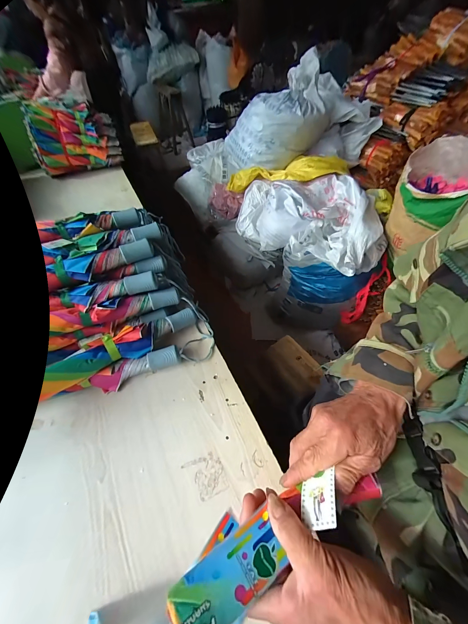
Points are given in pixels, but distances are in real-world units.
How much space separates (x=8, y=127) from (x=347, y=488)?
142.6 cm

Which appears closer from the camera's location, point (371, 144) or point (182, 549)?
point (182, 549)

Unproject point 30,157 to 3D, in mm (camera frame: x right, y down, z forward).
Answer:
(-805, -611, 962)

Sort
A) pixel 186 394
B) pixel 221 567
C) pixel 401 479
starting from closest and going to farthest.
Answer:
1. pixel 221 567
2. pixel 401 479
3. pixel 186 394

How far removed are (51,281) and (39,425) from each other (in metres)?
0.255

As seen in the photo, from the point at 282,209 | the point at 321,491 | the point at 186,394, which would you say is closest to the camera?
the point at 321,491

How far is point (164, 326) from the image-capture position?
49.1 centimetres

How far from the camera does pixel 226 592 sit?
209mm

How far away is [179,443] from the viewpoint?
0.393 meters

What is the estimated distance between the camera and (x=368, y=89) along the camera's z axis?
5.003ft

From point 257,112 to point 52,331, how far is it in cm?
147.9

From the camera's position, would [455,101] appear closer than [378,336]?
No

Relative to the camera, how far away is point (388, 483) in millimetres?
312

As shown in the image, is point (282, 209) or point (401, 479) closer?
point (401, 479)

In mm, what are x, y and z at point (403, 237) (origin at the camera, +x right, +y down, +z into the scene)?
(717, -317, 1030)

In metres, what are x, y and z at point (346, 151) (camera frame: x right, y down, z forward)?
(0.702, -1.005, 1.525)

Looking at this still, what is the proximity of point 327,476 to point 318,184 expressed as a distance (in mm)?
1319

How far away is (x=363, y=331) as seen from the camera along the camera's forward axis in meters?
1.162

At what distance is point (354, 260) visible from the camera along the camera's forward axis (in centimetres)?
99.1

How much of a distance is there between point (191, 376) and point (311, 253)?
35.01 inches

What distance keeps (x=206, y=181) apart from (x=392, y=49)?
1452mm

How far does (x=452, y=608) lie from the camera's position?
27.0 cm

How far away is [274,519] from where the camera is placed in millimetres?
240
